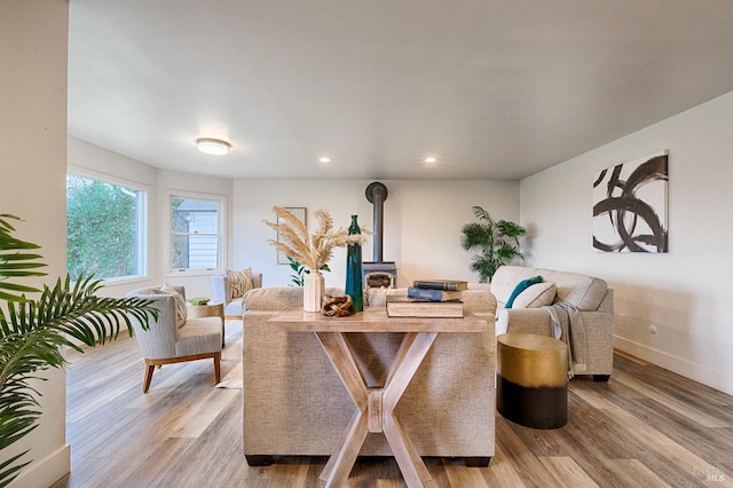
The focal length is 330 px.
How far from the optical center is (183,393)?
258 cm

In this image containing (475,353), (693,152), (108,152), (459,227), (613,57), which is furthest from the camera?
(459,227)

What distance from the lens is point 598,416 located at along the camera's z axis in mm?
2213

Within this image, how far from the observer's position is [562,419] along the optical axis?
6.84 feet

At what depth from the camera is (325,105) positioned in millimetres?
2770

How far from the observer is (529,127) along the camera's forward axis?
323cm

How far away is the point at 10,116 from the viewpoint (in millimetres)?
1409

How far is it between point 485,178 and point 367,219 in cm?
215

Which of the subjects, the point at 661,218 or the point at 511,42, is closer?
the point at 511,42

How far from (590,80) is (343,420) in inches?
109

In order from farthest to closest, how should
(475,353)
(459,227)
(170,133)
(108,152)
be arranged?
(459,227), (108,152), (170,133), (475,353)

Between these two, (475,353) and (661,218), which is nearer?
(475,353)

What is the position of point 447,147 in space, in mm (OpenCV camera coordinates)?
(963, -1154, 3891)

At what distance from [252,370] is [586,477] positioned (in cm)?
178

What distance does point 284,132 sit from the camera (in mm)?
3424

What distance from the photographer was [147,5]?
1636 mm

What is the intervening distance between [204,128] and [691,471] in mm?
4398

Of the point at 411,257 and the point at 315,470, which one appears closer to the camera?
the point at 315,470

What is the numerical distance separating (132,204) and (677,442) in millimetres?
6252

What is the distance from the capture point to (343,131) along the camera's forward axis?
336 centimetres

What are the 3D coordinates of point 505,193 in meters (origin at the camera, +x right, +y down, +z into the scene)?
(2.47, -0.90, 5.79)

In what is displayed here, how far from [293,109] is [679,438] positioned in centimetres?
356

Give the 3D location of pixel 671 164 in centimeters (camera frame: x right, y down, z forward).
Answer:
(280, -73, 299)
